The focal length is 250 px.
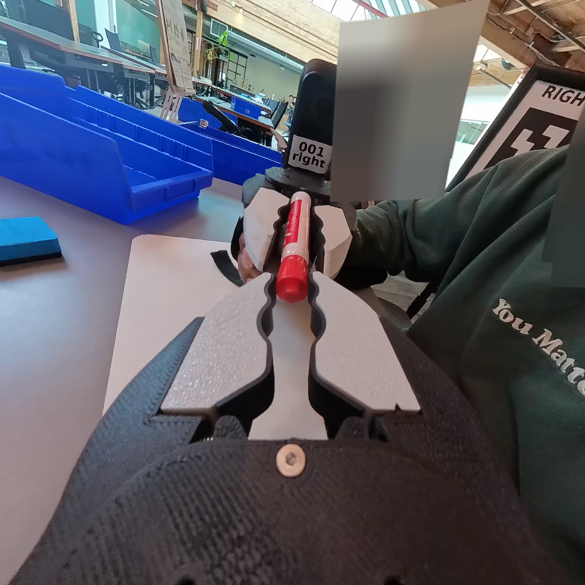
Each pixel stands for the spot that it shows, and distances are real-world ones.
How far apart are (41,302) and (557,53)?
7.089 meters

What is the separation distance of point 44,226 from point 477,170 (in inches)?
34.01

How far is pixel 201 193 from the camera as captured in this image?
49.5cm

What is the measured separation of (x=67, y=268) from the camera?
0.768 ft

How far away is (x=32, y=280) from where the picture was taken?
0.696 feet

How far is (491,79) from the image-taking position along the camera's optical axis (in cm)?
475.9

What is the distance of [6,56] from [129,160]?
4434mm

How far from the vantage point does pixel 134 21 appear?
435.7cm

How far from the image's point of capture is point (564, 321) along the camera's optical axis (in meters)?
0.197

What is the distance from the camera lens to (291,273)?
0.128 meters

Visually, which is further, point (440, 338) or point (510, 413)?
point (440, 338)

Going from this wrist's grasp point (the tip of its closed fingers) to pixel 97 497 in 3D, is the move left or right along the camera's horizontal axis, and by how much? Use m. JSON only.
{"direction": "left", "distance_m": 0.037}

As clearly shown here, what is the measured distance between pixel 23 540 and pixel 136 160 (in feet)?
1.735

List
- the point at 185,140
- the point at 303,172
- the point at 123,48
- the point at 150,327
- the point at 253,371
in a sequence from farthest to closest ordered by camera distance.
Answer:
1. the point at 123,48
2. the point at 185,140
3. the point at 303,172
4. the point at 150,327
5. the point at 253,371

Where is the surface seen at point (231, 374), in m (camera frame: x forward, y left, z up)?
(0.072, 0.018, -0.024)

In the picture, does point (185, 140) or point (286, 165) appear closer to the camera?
point (286, 165)

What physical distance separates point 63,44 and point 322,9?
4.807 meters

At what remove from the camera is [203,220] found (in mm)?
402

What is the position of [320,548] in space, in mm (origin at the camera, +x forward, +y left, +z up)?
(39, -4, -41)

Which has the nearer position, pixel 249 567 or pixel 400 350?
pixel 249 567

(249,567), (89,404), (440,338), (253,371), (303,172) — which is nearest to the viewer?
(249,567)

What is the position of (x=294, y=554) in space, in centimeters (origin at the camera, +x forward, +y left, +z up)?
(3.9, 0.0, -4.1)

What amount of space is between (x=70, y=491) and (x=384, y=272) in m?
0.444

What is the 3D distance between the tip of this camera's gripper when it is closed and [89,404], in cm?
15.1

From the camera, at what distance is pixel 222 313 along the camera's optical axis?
0.096 meters

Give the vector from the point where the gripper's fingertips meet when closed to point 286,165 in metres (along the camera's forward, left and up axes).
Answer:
(0.102, 0.005, 0.118)

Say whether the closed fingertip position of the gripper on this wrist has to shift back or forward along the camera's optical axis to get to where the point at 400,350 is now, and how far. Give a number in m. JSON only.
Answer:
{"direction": "back", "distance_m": 0.064}
